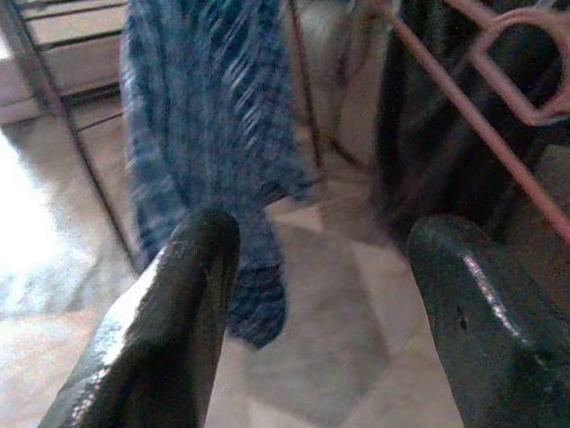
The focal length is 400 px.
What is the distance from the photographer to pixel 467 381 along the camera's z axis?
0.072 meters

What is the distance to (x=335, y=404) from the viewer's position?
759 millimetres

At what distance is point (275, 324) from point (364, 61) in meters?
0.789

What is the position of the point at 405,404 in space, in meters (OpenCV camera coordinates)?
(0.233, 0.368, 0.764)

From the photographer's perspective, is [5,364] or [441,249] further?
[5,364]

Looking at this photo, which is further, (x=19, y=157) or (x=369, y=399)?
(x=19, y=157)

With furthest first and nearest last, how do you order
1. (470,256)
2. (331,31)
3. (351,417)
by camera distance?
(331,31) > (351,417) > (470,256)

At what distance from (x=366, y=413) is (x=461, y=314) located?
0.776 m

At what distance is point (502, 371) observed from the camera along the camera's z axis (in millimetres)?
61

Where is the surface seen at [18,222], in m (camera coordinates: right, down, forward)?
(-0.669, 0.021, 1.028)

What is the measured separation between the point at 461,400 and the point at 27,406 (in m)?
0.888

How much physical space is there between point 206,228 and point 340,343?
81.6 cm

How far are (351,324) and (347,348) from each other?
0.178ft

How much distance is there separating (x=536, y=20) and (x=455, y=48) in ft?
0.405

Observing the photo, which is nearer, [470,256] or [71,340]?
[470,256]

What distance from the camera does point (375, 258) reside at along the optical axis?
98.1 cm

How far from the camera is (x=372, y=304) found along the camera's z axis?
901 millimetres

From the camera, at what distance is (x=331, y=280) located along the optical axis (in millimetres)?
940

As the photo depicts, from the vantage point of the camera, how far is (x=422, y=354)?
831 millimetres

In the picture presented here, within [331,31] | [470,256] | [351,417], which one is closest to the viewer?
[470,256]

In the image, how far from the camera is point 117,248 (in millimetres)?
977

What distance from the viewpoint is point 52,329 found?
0.838 meters

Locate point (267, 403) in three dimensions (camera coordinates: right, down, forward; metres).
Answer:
(-0.032, 0.357, 0.754)
